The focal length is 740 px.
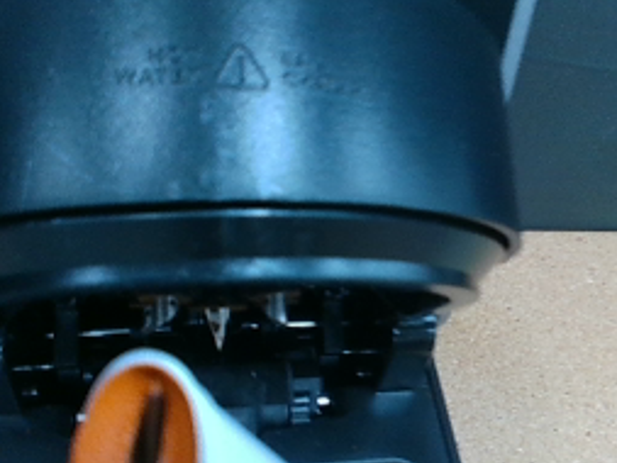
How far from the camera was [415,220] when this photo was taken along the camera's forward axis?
9.7cm

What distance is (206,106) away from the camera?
3.45 inches

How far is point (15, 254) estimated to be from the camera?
9.1cm

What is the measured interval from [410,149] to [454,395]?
1.402 ft

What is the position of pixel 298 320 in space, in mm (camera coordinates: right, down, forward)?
(-3, 23, 194)

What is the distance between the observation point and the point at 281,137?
89 millimetres

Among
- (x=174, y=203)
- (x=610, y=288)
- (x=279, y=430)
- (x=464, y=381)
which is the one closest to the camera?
(x=174, y=203)

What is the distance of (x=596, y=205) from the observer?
22.53 inches

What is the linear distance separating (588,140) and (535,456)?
8.38 inches

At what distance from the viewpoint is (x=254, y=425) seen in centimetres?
17.5

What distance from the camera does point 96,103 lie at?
8.8cm

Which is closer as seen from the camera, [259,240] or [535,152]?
[259,240]

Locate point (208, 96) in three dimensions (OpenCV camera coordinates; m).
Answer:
(-0.012, -0.016, 0.088)

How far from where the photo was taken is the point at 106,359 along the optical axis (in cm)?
18.3

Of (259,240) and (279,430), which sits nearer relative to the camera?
(259,240)

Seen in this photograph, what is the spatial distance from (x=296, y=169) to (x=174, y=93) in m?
0.016

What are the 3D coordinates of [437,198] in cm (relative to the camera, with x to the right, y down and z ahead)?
(1.7, -0.4, 9.7)

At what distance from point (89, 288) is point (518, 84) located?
40.5cm

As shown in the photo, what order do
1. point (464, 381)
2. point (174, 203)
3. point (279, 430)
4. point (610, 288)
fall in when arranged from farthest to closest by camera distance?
point (610, 288) → point (464, 381) → point (279, 430) → point (174, 203)

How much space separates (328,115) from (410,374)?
0.349 feet

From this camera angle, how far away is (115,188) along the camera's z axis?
8.5 cm

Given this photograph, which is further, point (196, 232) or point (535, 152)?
point (535, 152)

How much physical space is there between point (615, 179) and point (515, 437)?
204 mm
